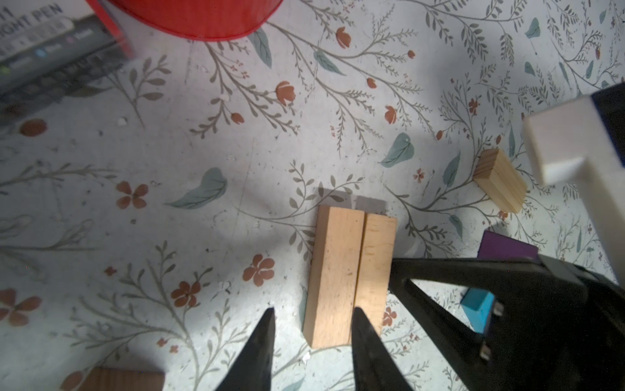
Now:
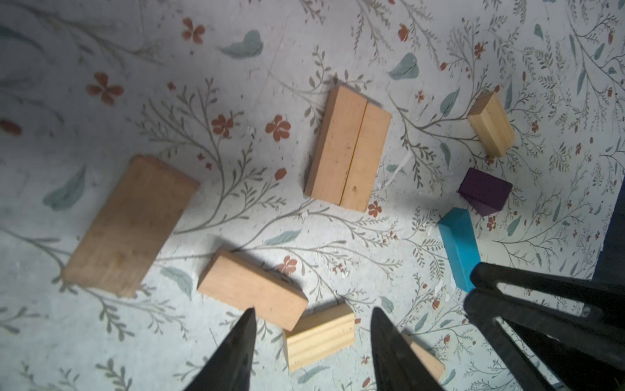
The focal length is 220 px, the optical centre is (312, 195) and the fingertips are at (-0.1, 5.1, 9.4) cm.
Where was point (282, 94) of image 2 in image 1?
[258, 229]
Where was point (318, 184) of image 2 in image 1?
[319, 330]
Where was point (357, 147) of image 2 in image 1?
[361, 269]
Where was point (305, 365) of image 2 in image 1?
out of view
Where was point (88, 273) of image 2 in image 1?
out of view
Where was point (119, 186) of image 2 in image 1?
out of view
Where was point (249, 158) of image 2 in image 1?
[227, 319]
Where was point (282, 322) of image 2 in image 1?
out of view
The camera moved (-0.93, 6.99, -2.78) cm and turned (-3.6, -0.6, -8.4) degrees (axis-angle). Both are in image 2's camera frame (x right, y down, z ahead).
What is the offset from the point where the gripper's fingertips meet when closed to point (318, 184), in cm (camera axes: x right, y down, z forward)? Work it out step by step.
Same point in image 1: (319, 330)
Lens distortion: small
Without the rotation = (319, 330) rotated by (3.6, 0.6, 8.4) degrees = (303, 311)
Parallax in y = 311 − 184 = 127 px
Pixels from centre = 311 − 195 = 116 px
Depth = (focal length × move down − pixels from centre × move ahead) / parallax = (220 × 6.99 − 116 × (-2.78)) / 127 = (1537.8 − (-322.48)) / 127 = 1860.28 / 127 = 14.6 cm
Right of the camera = (x − centre x) × depth / focal length = (318 − 312) × 14.6 / 220 = 0.4 cm
Down from the camera = (y − centre y) × depth / focal length = (184 − 195) × 14.6 / 220 = -0.7 cm
From the fingertips = (right, down, depth) − fingertips = (0.4, -0.7, 14.6) − (-0.1, 5.1, 9.4) = (0.5, -5.8, 5.2) cm
Between the fingers? no
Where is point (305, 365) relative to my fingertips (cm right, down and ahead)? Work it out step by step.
Same point in image 1: out of view, so can't triangulate
Estimated depth ≈ 17.5 cm
Right of the camera ≈ -0.6 cm
Down from the camera ≈ 12.7 cm
From the fingertips = (right, down, depth) − fingertips = (-0.6, 12.7, 17.5) − (-0.1, 5.1, 9.4) = (-0.5, 7.6, 8.1) cm
Between the fingers? no
